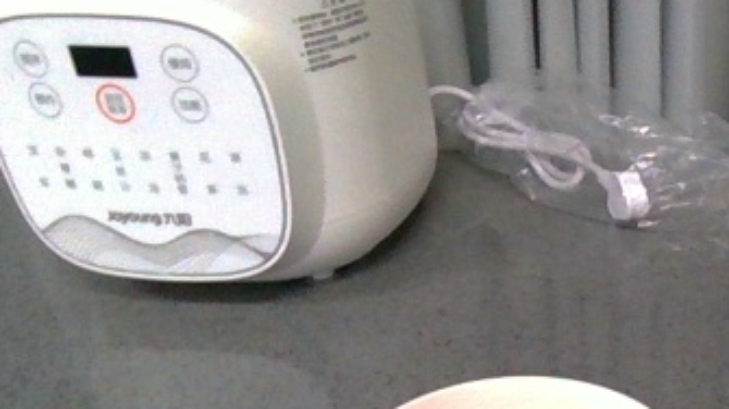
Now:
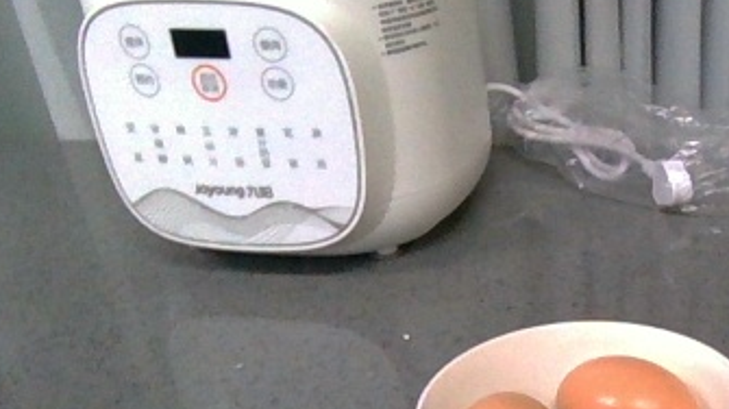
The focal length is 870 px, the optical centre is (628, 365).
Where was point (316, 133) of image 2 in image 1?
[235, 158]
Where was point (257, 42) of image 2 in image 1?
[165, 60]
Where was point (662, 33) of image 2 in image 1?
[620, 32]
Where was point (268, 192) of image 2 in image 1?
[187, 219]
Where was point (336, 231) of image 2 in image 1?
[262, 260]
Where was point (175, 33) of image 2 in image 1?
[74, 50]
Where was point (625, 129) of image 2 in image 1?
[580, 136]
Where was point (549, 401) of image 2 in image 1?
out of view
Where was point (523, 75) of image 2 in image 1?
[475, 74]
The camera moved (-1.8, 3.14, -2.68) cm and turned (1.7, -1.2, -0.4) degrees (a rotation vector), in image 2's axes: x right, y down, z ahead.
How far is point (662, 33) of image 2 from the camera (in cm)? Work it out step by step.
In image 1: (620, 32)
Lens distortion: small
Without the rotation = (620, 32) rotated by (-1.7, 1.2, 0.4) degrees = (640, 61)
Parallax in y = 61 - 33 = 28 px
Pixels from centre = 61 - 365 = -304 px
Depth = (focal length * move down - pixels from centre * move ahead) / parallax = (870 * 3.14 - (-304) * (-2.68)) / 28 = (2731.8 - 814.72) / 28 = 1917.08 / 28 = 68.5 cm
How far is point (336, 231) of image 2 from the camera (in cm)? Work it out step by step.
In image 1: (262, 260)
Lens distortion: small
Without the rotation = (262, 260) rotated by (-1.7, 1.2, 0.4) degrees = (285, 284)
Parallax in y = 284 - 231 = 53 px
Pixels from centre = 284 - 365 = -81 px
Depth = (focal length * move down - pixels from centre * move ahead) / parallax = (870 * 3.14 - (-81) * (-2.68)) / 53 = (2731.8 - 217.08) / 53 = 2514.72 / 53 = 47.4 cm
